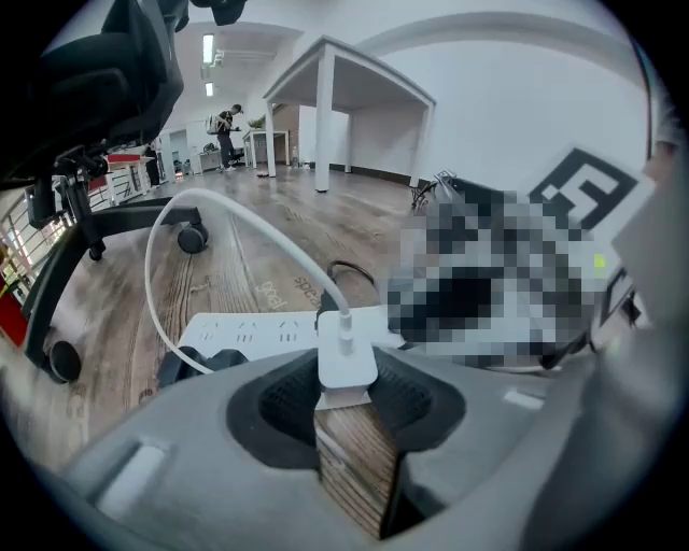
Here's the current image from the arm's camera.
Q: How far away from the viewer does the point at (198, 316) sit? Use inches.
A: Looks like 5.5 in.
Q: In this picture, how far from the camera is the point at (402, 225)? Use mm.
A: It's about 467 mm away.
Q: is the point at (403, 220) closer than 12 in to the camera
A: No.
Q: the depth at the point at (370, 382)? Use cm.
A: About 7.9 cm.
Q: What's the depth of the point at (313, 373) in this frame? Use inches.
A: I'd estimate 3.3 in.
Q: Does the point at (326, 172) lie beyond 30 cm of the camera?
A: Yes.
